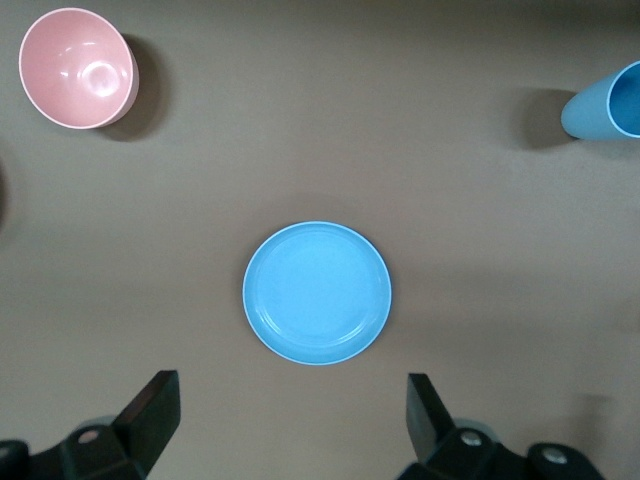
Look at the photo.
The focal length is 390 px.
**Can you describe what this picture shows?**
A top-down view of a plain grey-beige surface with a round blue dish, a pink bowl and a blue cup on it, and black gripper parts at the bottom edge.

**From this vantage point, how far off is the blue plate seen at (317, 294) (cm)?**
The distance from the camera to the blue plate seen at (317, 294) comes out to 53.3 centimeters.

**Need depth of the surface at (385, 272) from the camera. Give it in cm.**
The surface at (385, 272) sits 51.1 centimeters from the camera.

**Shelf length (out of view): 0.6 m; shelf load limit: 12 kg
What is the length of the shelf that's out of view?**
0.6 m

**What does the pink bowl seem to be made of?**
Probably smooth, glossy plastic or ceramic

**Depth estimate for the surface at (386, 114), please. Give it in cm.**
The z-distance from the camera to the surface at (386, 114) is 50.1 centimeters.

